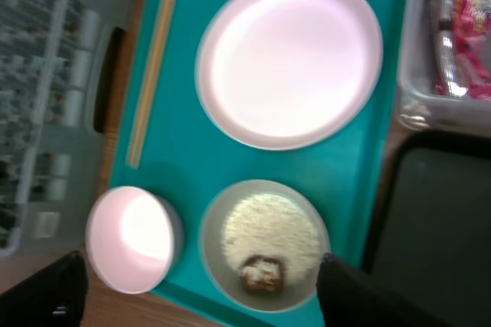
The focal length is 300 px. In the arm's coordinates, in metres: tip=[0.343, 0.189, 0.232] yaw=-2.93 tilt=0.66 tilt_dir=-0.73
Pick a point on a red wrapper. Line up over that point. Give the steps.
Red wrapper: at (471, 19)
Spot straight below the gripper: (296, 211)
Offset right in the image ≈ 0.143 m
Offset up in the image ≈ 0.162 m
Image right, in the arm's axes = (cos(yaw), sin(yaw)) = (cos(-2.93), sin(-2.93)) = (-0.978, -0.210)
Image up, in the arm's axes = (-sin(yaw), cos(yaw)) = (0.210, -0.978)
Move = offset right · image right + offset up · image up = 0.143 · (-0.978, -0.210) + 0.162 · (0.210, -0.978) = (-0.106, -0.188) m
Goal = tip + move = (0.343, 0.189) + (-0.106, -0.188) = (0.237, 0.001) m
Length of the move = √((-0.106)² + (-0.188)²) = 0.216 m
Lined up before moving (within 0.02 m)? 0.216 ≥ 0.02, so no
